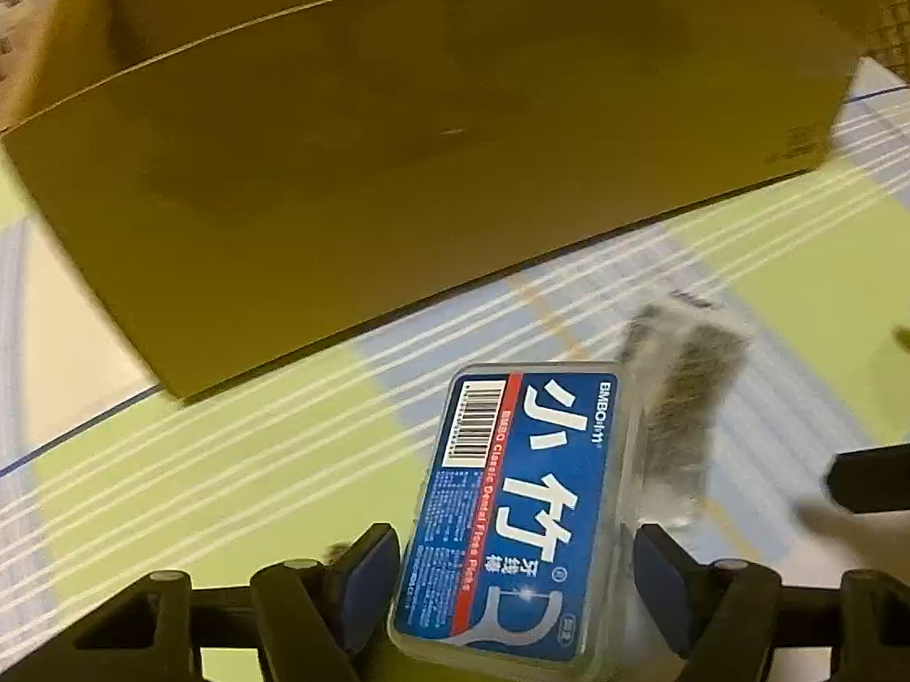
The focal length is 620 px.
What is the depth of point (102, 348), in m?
0.216
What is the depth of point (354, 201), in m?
0.173
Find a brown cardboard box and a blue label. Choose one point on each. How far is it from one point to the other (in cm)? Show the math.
Brown cardboard box: pixel (311, 103), depth ~ 13.9 cm
Blue label: pixel (500, 557), depth ~ 13.0 cm
Gap across the image ~ 11.9 cm
Depth gap = 13.9 - 13.0 = 0.9 cm
Total distance = sqrt(gap across the image**2 + depth gap**2) = sqrt(11.9**2 + 0.9**2) = 11.9 cm
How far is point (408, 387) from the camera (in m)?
0.213
